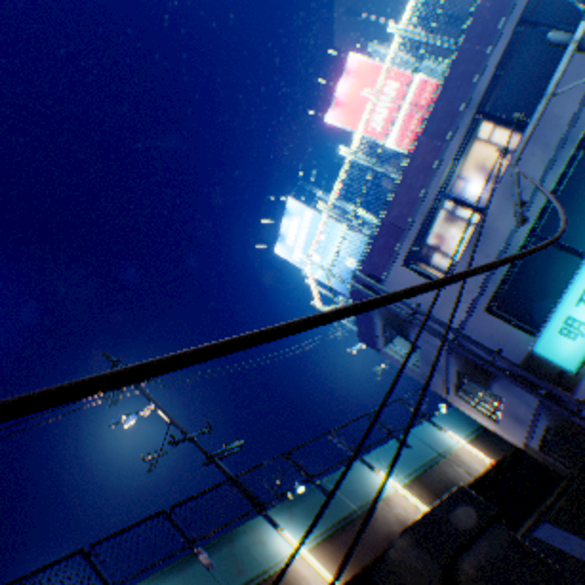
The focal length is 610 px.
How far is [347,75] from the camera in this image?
2455cm

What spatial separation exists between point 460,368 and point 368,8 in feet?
210

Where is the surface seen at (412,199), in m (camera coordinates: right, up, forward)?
(3.77, 3.19, 21.80)

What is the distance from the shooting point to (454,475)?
22.6 meters

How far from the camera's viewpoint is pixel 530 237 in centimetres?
2002

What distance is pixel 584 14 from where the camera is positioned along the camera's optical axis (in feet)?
60.8

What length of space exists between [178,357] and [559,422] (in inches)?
814

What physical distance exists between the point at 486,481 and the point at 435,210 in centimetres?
1065

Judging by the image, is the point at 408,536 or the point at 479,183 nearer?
the point at 408,536

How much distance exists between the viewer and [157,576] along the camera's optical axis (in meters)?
13.8

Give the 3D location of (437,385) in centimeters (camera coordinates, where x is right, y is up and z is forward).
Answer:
(501, -342, 2445)

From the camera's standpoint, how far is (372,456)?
2159cm

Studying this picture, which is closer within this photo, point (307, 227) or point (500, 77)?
point (500, 77)

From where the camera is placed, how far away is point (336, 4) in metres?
76.7

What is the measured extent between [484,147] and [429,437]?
10.5m

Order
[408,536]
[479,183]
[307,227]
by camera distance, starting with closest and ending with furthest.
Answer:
[408,536], [479,183], [307,227]

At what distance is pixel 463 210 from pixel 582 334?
507 centimetres

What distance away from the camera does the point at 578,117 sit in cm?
1883

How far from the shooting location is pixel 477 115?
2040 centimetres

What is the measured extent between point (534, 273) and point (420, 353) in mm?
4774

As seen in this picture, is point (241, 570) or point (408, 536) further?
point (408, 536)

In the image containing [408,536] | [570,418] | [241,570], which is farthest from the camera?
[570,418]

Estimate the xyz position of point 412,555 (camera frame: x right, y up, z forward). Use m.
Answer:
(2.91, -6.93, 17.49)
